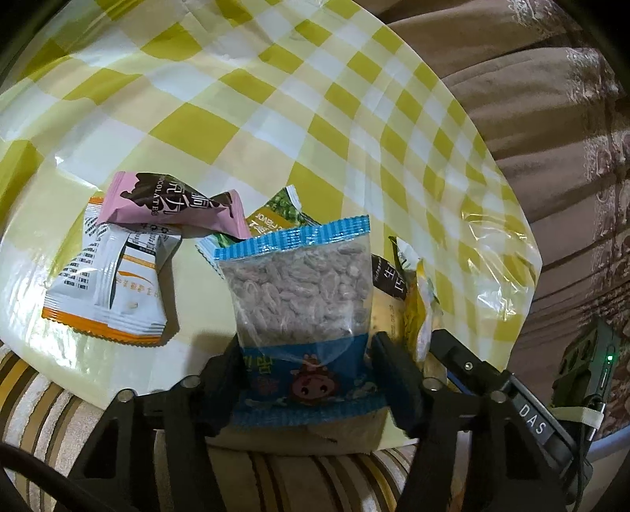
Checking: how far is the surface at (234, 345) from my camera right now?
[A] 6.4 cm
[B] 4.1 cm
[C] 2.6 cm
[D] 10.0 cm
D
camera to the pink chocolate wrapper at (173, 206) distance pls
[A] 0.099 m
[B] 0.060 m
A
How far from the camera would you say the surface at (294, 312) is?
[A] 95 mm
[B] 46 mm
A
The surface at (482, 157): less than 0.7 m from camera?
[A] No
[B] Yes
B
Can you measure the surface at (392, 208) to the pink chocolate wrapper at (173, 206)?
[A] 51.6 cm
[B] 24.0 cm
B
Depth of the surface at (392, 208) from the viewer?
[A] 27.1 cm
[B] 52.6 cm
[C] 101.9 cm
A
